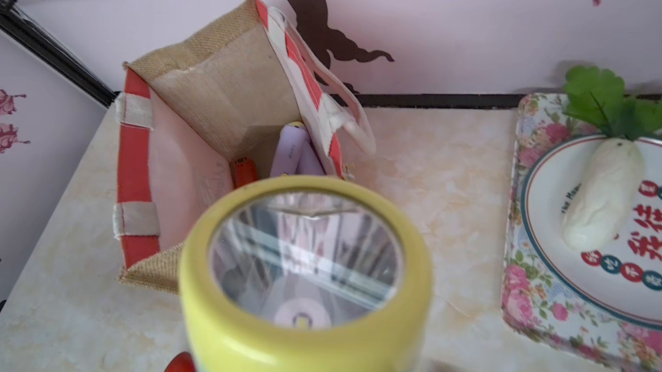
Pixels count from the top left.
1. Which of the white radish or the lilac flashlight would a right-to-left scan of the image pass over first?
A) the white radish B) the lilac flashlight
A
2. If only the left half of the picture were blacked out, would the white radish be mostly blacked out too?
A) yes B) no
B
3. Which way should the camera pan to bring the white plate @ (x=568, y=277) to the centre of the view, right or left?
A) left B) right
B
